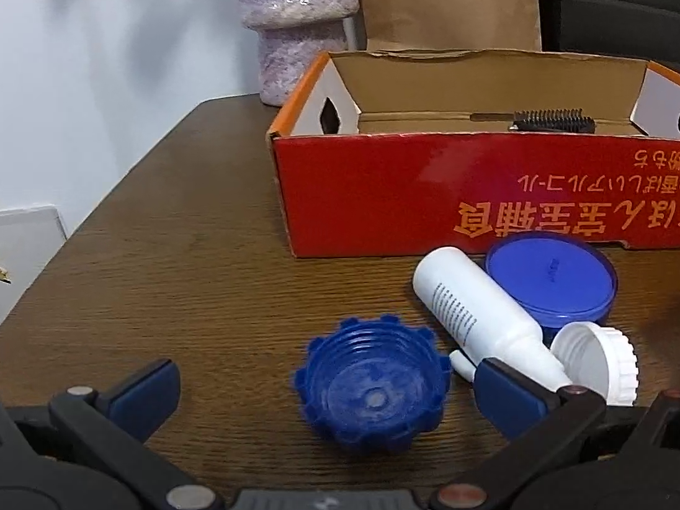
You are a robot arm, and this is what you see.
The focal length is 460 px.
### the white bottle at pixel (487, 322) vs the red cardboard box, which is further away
the red cardboard box

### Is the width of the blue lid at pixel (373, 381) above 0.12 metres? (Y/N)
N

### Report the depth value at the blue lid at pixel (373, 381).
~0.158 metres

